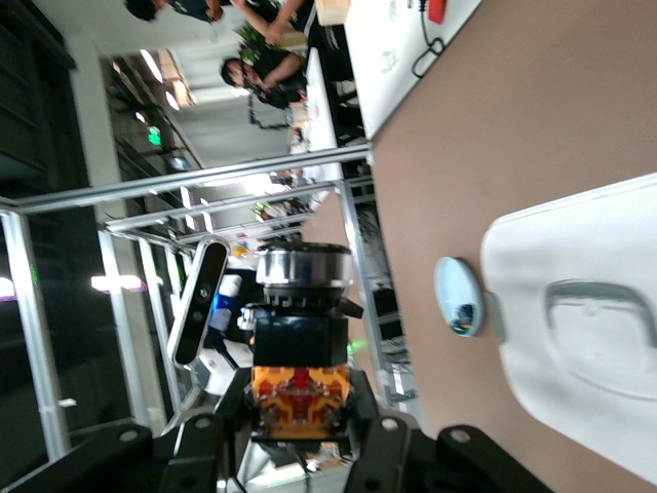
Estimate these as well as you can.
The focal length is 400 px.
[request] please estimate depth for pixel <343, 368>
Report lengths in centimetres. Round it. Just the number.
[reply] 14
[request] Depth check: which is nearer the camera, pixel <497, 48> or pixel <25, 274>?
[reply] pixel <497, 48>
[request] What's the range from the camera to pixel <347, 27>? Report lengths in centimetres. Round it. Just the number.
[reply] 140
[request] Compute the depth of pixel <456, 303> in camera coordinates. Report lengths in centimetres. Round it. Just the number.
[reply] 91
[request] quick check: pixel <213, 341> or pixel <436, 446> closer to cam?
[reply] pixel <436, 446>
